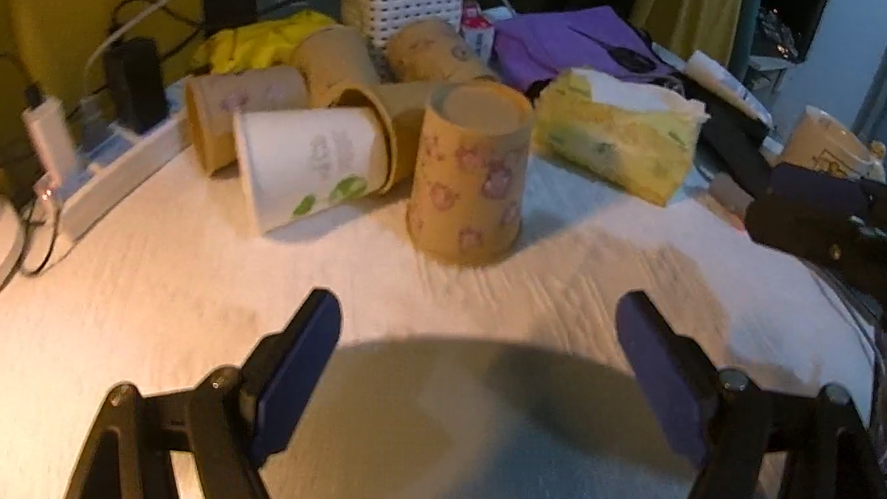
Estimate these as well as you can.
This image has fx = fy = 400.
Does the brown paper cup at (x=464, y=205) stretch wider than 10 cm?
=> No.
